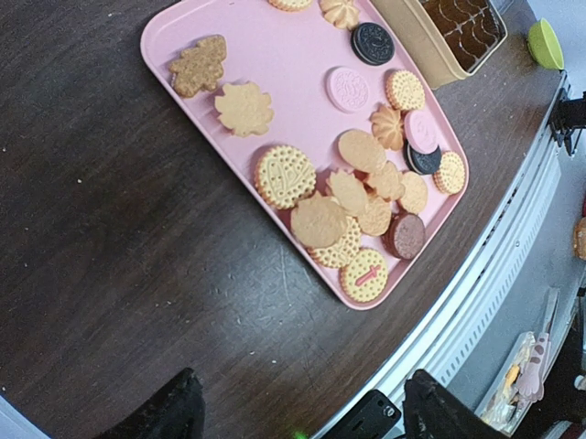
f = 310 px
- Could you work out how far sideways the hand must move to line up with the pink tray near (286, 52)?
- For the fingers to line up with the pink tray, the hand should shift 1.6 cm to the left.
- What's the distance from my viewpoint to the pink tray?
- In camera coordinates, the pink tray has a depth of 22.9 cm.
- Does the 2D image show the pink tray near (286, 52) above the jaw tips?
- Yes.
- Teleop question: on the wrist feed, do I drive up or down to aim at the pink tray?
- In this camera frame, the fingers aim at the pink tray once they move up.
